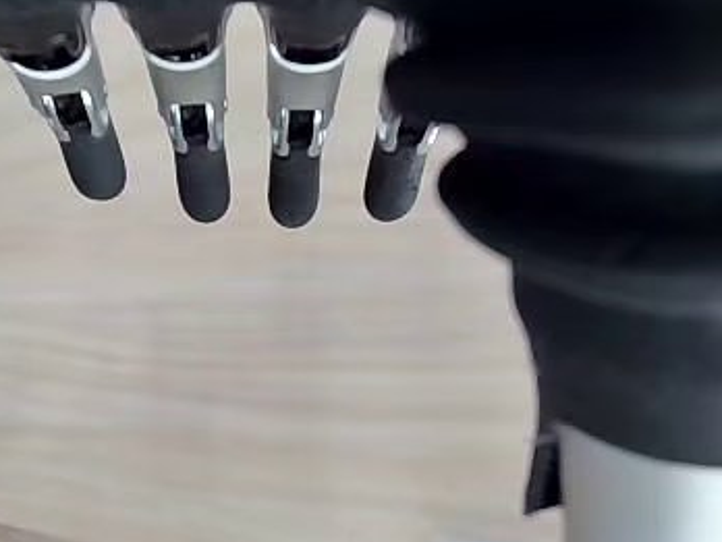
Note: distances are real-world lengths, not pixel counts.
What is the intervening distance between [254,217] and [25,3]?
11.71 inches

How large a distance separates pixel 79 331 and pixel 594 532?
0.410 m

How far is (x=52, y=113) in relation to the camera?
0.138 m

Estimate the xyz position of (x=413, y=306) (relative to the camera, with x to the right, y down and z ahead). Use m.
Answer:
(0.025, 0.018, 0.318)

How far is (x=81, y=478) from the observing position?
376 millimetres

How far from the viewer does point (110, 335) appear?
393 millimetres

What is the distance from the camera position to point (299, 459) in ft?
1.064

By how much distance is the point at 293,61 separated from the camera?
0.398 feet

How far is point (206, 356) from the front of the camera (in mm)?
361

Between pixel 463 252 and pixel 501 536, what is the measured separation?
0.131 meters

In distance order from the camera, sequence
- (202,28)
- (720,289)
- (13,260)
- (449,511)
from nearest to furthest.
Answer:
(720,289) < (202,28) < (449,511) < (13,260)

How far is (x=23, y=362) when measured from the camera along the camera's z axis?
0.420 meters

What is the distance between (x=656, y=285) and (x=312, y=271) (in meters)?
0.301

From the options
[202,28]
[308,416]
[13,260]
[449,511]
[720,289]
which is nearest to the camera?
[720,289]

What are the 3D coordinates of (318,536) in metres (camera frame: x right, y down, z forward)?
(-0.021, 0.136, 0.311)

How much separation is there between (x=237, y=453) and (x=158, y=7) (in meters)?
0.299

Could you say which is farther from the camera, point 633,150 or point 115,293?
point 115,293

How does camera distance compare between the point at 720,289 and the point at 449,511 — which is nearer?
the point at 720,289

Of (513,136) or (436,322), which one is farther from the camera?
(436,322)

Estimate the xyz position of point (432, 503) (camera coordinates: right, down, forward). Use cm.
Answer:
(3.3, 10.9, 29.3)

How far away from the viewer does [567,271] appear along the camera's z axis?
58mm

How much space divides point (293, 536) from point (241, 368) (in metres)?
0.096

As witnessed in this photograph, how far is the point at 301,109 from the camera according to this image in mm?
144
